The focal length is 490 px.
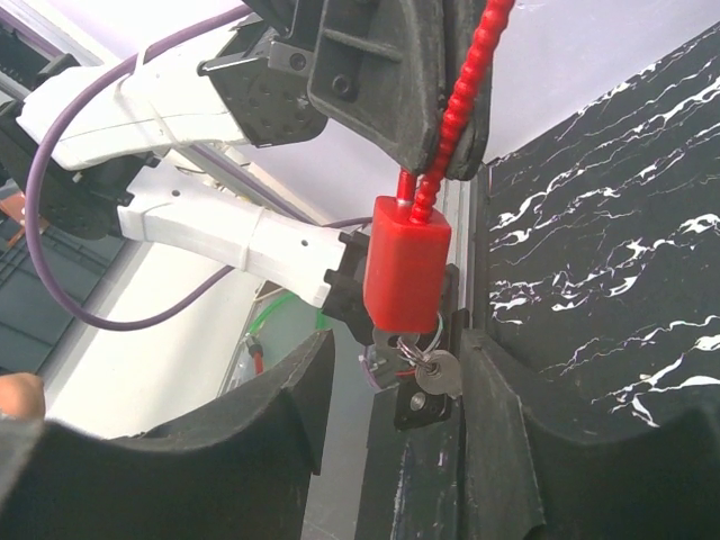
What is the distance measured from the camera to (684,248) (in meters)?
0.358

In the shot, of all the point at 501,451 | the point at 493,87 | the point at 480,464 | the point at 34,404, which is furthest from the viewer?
the point at 34,404

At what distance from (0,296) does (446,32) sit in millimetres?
2380

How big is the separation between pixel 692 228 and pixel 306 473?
15.25 inches

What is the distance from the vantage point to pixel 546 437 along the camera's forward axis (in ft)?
0.203

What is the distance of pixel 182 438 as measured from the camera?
6.4 centimetres

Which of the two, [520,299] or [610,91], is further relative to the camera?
[610,91]

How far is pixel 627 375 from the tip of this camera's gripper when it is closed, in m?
0.271

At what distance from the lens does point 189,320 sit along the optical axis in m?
2.342

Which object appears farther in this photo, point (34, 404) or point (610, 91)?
point (34, 404)

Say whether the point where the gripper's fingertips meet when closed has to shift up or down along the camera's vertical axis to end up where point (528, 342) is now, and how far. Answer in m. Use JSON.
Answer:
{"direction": "down", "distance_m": 0.045}

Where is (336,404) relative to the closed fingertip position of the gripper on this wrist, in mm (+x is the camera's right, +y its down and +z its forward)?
(-39, 147, 461)

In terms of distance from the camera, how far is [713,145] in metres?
0.389

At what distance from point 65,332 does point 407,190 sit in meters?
2.337

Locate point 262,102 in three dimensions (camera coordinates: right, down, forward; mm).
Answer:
(-56, -98, 293)

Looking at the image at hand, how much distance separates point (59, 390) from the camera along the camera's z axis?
1.989 metres

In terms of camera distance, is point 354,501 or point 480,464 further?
point 354,501

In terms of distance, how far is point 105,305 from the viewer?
2.222 metres

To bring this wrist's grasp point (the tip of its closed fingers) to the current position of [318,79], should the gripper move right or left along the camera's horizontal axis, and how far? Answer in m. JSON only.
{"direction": "left", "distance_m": 0.025}

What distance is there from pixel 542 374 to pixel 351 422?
251mm

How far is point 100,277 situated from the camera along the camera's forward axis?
225.6cm

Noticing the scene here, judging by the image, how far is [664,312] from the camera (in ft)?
1.126

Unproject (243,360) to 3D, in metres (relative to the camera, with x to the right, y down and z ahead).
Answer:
(-0.214, 0.169, 0.930)

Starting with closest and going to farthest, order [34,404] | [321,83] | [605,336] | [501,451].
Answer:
[501,451] < [321,83] < [605,336] < [34,404]

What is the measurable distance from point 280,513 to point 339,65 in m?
0.141

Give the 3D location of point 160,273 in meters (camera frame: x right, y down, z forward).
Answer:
(-0.928, 0.019, 2.373)

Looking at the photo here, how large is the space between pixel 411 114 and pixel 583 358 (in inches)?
12.80
